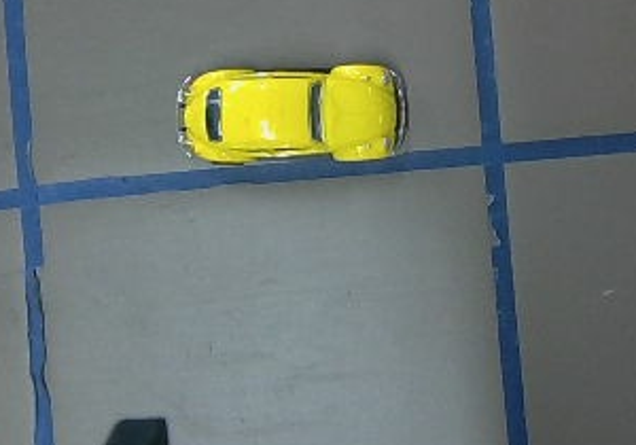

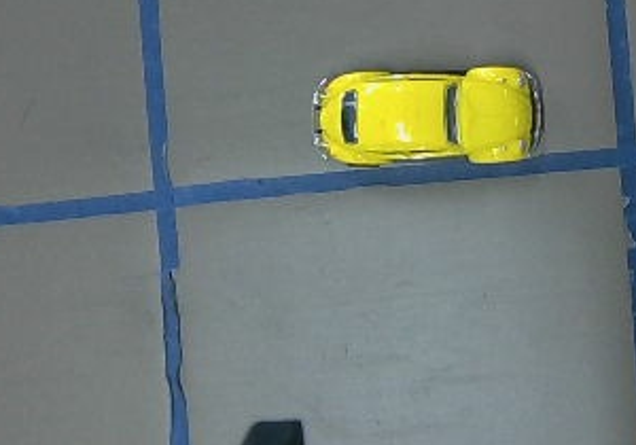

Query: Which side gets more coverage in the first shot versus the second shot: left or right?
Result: Right.
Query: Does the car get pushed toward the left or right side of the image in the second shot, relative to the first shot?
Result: Right.
